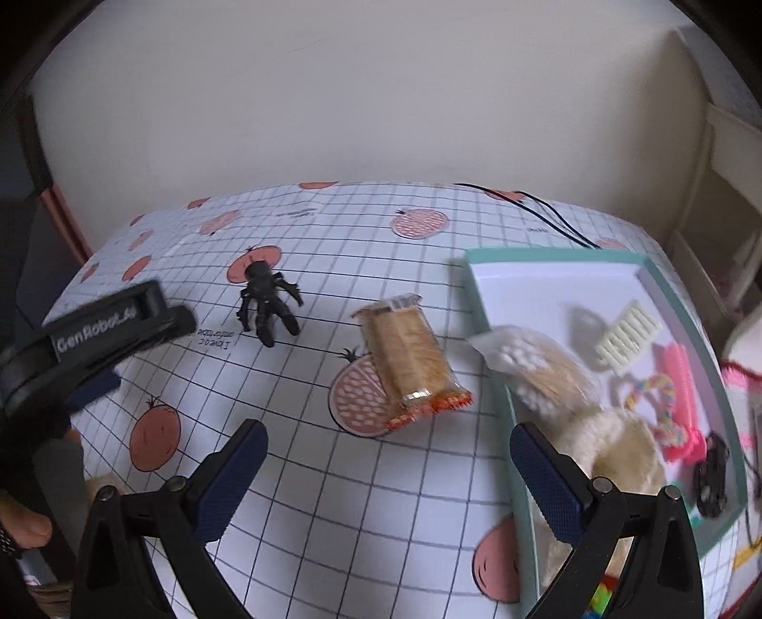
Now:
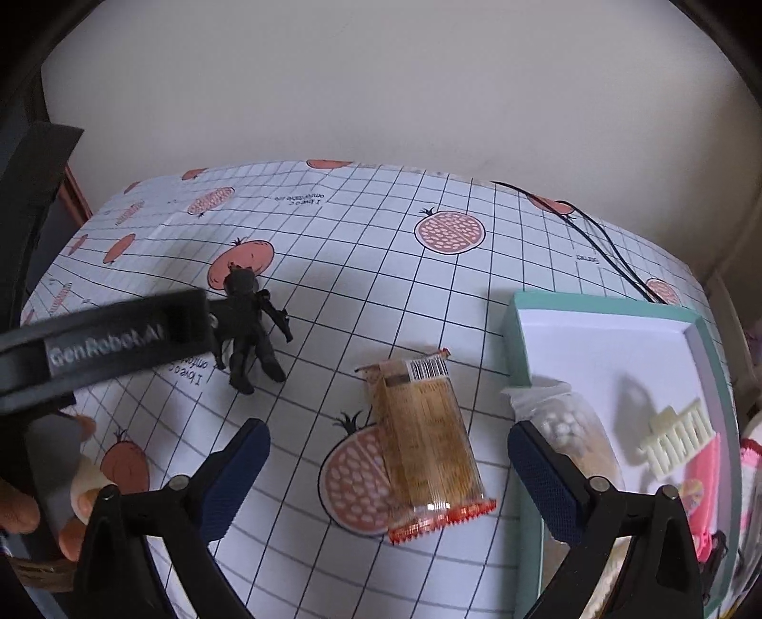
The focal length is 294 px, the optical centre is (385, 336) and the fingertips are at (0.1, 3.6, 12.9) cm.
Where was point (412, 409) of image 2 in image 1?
[394, 328]
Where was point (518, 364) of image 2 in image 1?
[476, 302]
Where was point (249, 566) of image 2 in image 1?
[269, 483]
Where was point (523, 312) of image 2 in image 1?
[477, 266]
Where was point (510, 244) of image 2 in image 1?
[469, 226]
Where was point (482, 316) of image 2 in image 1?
[447, 276]
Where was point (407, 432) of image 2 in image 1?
[391, 341]
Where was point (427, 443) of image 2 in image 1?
[408, 347]
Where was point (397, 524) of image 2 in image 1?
[393, 415]
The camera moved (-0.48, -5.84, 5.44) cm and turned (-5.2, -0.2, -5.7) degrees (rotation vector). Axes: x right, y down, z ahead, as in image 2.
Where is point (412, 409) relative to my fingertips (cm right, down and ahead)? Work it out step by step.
Same point in image 1: (394, 328)
Lens distortion: small
Without the rotation = (394, 328) rotated by (5.2, 0.2, 5.7) degrees = (397, 302)
Shift in y = 302 - 409 = -107 px
Pixels from centre = 302 - 336 = -34 px
Depth = (focal length · move down - pixels from centre · move ahead) / shift = (294 · (-5.84) - (-34) · 5.44) / (-107) = (-1716.96 - (-184.96)) / (-107) = -1532 / (-107) = 14.3 cm
Right of the camera = (x - centre x) · depth / focal length = (412 - 385) · 14.3 / 294 = 1.3 cm
Down from the camera = (y - centre y) · depth / focal length = (409 - 336) · 14.3 / 294 = 3.6 cm
From the fingertips = (right, down, depth) - fingertips = (1.3, 3.6, 14.3) - (0.1, 3.6, 12.9) = (1.2, 0.0, 1.4) cm
Between the fingers? maybe
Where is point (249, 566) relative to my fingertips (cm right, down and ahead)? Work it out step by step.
Same point in image 1: (269, 483)
Lens distortion: too large to triangulate
Depth ≈ 11.3 cm
Right of the camera ≈ -7.7 cm
Down from the camera ≈ 12.9 cm
From the fingertips = (right, down, depth) - fingertips = (-7.7, 12.9, 11.3) - (0.1, 3.6, 12.9) = (-7.8, 9.3, -1.6) cm
Between the fingers? no
